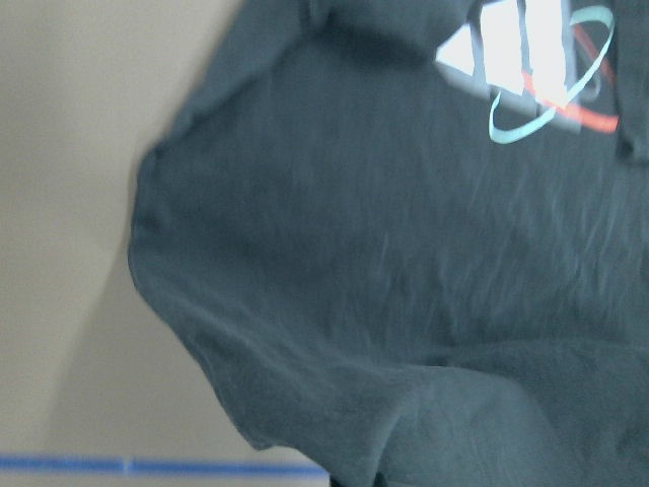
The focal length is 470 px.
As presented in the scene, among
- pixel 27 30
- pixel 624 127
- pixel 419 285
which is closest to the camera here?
pixel 27 30

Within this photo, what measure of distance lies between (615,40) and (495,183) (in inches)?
7.25

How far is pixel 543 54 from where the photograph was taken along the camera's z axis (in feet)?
1.319

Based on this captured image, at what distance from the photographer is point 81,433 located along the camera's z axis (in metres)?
0.308

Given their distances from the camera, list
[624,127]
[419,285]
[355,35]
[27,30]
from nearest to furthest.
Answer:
[27,30], [355,35], [419,285], [624,127]

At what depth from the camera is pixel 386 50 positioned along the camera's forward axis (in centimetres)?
35.1

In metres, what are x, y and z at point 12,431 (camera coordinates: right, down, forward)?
(-0.196, 0.116, 0.294)

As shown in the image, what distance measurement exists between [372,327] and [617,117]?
30.7 centimetres

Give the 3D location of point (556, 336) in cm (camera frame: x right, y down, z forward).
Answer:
(21.5, 8.4, 43.7)

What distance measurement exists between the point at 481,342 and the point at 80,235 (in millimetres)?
322

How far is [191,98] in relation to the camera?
0.308 meters

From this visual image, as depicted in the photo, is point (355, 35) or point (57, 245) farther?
point (355, 35)

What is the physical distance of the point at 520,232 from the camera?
0.413 m

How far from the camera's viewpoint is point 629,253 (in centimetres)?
46.0

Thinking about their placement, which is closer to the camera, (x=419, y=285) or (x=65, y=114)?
(x=65, y=114)

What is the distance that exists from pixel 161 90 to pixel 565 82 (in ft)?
1.109

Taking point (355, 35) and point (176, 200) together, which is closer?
point (176, 200)

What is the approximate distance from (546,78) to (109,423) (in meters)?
0.435

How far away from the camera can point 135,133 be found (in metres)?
0.301

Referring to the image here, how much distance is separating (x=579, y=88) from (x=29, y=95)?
430 millimetres

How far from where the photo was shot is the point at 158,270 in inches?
12.22

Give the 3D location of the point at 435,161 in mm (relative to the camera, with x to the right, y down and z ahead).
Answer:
(89, -68, 378)

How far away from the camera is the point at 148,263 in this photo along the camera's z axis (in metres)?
0.309
